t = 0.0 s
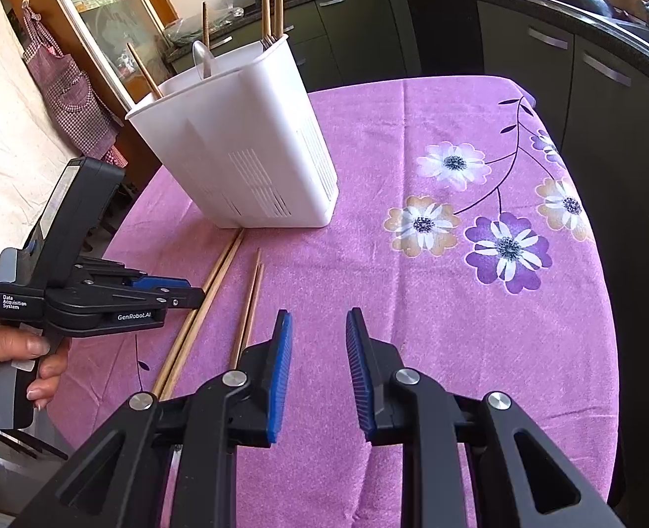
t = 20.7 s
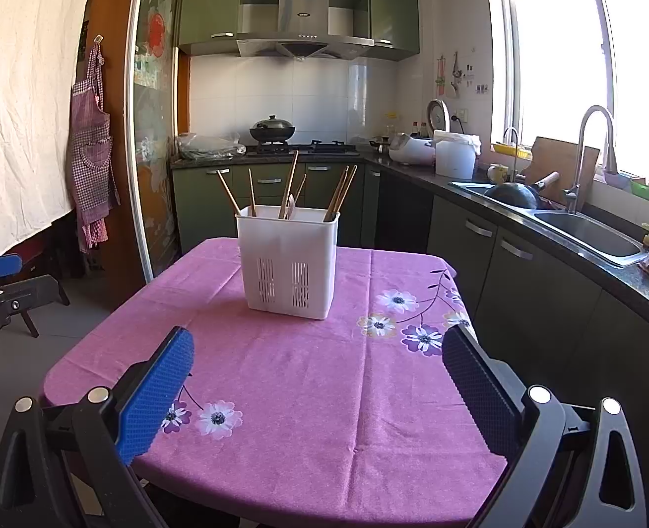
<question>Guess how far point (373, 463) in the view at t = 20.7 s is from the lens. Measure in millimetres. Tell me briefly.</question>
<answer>249 millimetres from the camera.</answer>
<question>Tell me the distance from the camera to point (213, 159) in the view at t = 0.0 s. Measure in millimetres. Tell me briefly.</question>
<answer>About 218 millimetres from the camera.</answer>
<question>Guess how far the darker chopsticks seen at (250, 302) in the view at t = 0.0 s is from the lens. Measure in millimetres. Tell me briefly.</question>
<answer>248 millimetres.</answer>
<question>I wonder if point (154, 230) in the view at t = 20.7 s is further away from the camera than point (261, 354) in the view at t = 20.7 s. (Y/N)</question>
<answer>Y</answer>
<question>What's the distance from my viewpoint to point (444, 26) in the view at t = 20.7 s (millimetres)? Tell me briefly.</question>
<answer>Roughly 1528 millimetres from the viewpoint.</answer>
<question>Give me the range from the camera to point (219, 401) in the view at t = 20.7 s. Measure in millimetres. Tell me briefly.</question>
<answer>Roughly 310 millimetres from the viewpoint.</answer>
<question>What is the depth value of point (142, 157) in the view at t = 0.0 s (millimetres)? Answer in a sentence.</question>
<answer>The depth is 1187 millimetres.</answer>
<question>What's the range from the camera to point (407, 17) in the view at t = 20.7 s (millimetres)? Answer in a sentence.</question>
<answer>It's about 1665 millimetres away.</answer>
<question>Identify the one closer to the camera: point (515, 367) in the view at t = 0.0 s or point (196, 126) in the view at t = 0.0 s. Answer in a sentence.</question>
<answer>Point (515, 367) in the view at t = 0.0 s is nearer the lens.</answer>
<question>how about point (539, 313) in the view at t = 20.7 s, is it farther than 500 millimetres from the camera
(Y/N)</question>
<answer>Y</answer>
